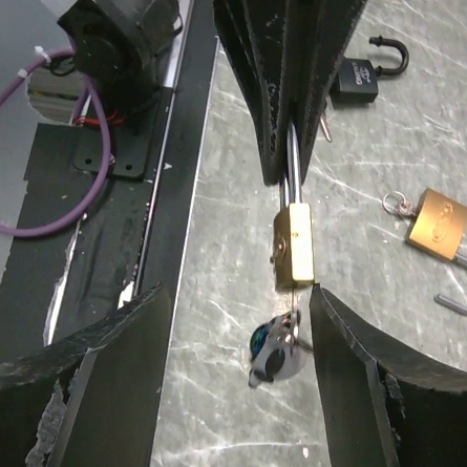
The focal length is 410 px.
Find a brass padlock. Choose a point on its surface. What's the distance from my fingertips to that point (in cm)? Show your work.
Where the fingertips would meet: pixel (237, 297), depth ≈ 14.9 cm
Brass padlock: pixel (437, 230), depth ≈ 42.6 cm
Forward = object depth − fingertip depth = 42.6 − 14.9 = 27.7 cm
Right of the fingertips ≈ 19.7 cm
Down from the fingertips ≈ -3.5 cm
Straight-line distance = √(forward² + right² + down²) = √(27.7² + 19.7² + (-3.5)²) = 34.2 cm
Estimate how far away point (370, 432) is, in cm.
6.9
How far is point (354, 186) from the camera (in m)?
0.448
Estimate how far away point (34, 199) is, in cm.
39.7
